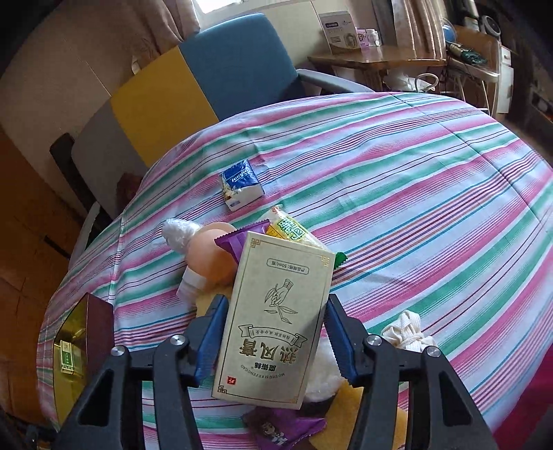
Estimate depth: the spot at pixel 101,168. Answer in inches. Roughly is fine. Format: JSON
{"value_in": 28}
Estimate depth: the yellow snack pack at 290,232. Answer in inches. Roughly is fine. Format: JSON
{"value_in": 8}
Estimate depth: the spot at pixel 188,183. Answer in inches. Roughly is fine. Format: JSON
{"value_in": 14}
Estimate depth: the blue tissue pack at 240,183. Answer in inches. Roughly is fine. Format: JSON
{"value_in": 11}
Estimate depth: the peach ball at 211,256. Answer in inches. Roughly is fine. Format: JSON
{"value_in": 8}
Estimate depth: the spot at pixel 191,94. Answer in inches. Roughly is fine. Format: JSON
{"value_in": 25}
